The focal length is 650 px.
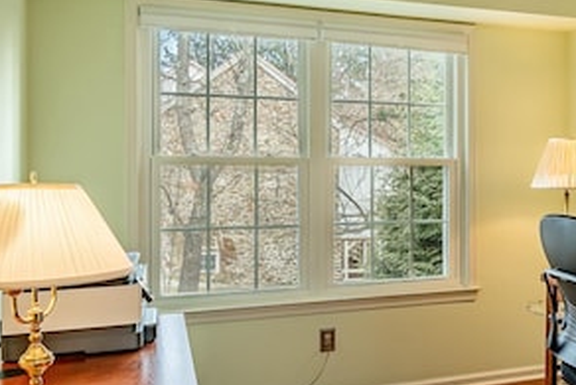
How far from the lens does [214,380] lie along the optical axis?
11.0 ft

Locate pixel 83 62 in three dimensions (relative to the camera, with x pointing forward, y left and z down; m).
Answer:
(3.24, 0.90, -0.60)

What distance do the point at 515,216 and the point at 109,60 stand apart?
2.32 metres

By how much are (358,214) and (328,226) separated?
0.19 m

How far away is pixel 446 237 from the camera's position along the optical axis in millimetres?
3652

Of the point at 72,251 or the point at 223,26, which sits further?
the point at 223,26

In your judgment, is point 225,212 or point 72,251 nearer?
point 72,251

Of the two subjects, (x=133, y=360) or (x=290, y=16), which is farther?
(x=290, y=16)

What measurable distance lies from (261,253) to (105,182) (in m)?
0.81

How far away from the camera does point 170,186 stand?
11.1 ft

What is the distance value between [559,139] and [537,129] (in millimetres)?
294

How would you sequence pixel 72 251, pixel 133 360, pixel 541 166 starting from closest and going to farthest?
pixel 72 251, pixel 133 360, pixel 541 166

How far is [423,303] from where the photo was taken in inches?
140

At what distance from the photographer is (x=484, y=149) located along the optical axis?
3626 millimetres

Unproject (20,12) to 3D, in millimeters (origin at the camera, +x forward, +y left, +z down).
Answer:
(3033, 1093, -761)

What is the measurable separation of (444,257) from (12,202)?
269 centimetres

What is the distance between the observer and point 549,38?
145 inches

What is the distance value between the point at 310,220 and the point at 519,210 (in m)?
1.26

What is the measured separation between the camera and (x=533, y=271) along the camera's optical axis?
3.70 meters

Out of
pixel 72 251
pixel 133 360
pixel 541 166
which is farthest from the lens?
pixel 541 166

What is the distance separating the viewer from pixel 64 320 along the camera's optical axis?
199 cm

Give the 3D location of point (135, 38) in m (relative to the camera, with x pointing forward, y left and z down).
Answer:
(3.28, 0.69, -0.73)

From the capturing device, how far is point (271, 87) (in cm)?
344
